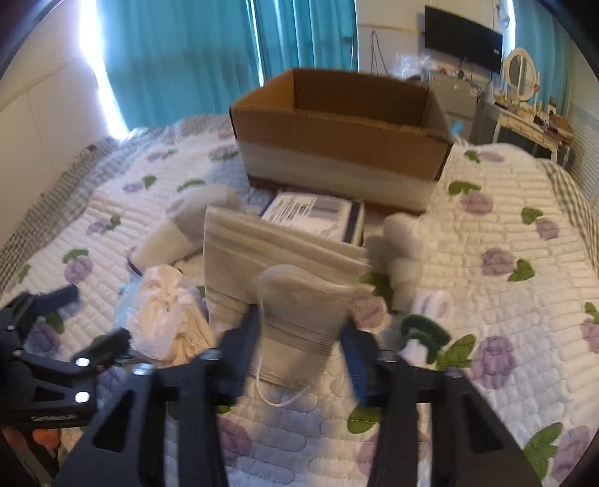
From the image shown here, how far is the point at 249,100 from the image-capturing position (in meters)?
0.217

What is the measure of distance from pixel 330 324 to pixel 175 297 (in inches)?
4.35

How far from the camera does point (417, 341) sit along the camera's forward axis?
0.409 ft

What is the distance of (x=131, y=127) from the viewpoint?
80.6 centimetres

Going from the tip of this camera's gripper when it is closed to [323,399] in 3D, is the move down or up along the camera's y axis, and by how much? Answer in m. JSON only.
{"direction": "down", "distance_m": 0.060}

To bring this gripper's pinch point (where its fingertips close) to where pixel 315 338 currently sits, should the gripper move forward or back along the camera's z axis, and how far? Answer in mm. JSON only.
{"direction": "back", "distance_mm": 21}

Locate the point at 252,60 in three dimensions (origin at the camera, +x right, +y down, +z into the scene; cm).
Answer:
(-41.1, -169.4, 149.4)

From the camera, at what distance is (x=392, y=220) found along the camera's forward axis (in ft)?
0.614

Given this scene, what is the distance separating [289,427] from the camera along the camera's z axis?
0.116m

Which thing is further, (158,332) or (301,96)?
(301,96)

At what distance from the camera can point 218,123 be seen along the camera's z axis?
45.8 centimetres

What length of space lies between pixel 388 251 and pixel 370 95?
0.811 ft

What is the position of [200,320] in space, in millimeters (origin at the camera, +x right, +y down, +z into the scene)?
(-61, 43, 130)

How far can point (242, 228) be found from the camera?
0.103 m

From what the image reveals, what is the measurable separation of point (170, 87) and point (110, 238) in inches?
49.05

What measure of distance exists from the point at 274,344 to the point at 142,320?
0.299 ft

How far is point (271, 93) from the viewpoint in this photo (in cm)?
25.3

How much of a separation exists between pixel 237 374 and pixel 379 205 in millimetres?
214

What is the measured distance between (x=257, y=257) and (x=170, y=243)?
13.8 centimetres

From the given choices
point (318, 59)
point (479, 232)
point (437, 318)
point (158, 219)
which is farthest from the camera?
point (318, 59)

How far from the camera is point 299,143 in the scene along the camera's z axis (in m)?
0.199

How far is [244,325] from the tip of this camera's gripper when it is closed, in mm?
42

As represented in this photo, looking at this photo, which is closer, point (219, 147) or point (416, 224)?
point (416, 224)

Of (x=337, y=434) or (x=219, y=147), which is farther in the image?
(x=219, y=147)

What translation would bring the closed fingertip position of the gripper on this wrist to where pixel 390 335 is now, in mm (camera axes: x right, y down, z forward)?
(69, 27, 29)

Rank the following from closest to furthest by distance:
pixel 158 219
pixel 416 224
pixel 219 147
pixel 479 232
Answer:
pixel 416 224 < pixel 479 232 < pixel 158 219 < pixel 219 147

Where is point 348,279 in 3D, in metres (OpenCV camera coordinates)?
(0.021, 0.012, 0.095)
